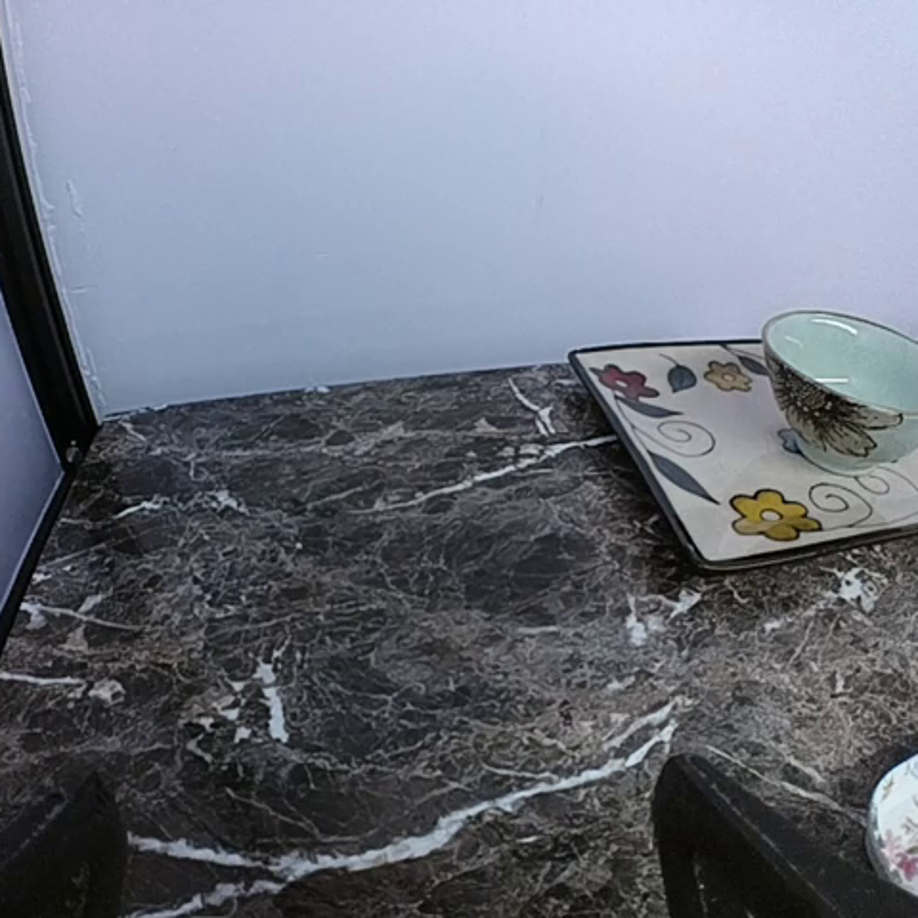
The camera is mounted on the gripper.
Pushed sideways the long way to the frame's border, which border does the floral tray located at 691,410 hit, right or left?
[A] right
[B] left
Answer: B
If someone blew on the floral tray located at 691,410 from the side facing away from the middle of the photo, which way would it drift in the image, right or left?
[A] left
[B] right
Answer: A
